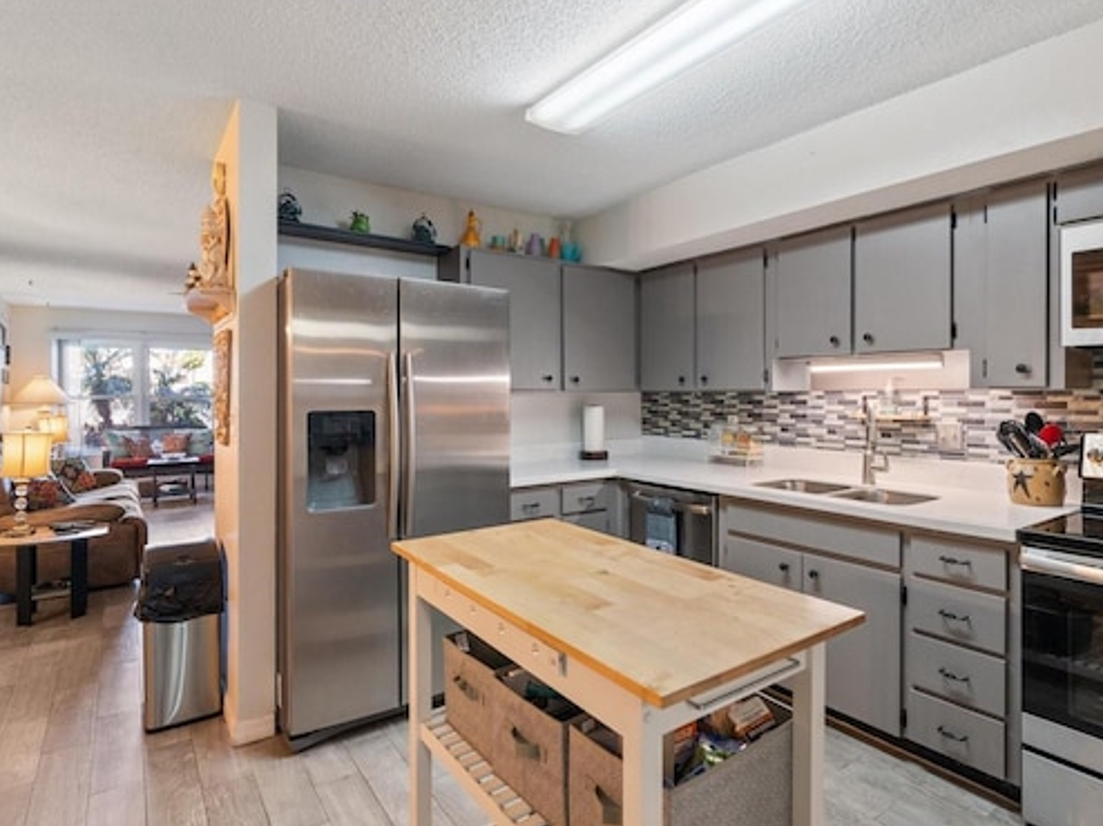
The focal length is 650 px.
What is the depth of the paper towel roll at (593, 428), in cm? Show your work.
Opposite edges: (593, 404), (594, 453)
Real size ≈ 30.1 cm
Size in pixels = √((594 - 593)² + (453 - 404)²) = 49 px
Distance = focal length × real size / size in pixels = 650 × 30.1 / 49 = 399.3 cm
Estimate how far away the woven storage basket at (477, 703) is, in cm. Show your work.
Opposite edges: (458, 631), (487, 759)
Real size ≈ 33.8 cm
Size in pixels = √((487 - 458)² + (759 - 631)²) = 131 px
Distance = focal length × real size / size in pixels = 650 × 33.8 / 131 = 167.7 cm
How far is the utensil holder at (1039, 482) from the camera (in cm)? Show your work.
Opposite edges: (1006, 481), (1066, 481)
Real size ≈ 21.8 cm
Size in pixels = 1066 - 1006 = 60 px
Distance = focal length × real size / size in pixels = 650 × 21.8 / 60 = 236.2 cm
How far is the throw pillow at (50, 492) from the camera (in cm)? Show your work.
Opposite edges: (28, 498), (73, 498)
Real size ≈ 31.4 cm
Size in pixels = 73 - 28 = 45 px
Distance = focal length × real size / size in pixels = 650 × 31.4 / 45 = 453.6 cm
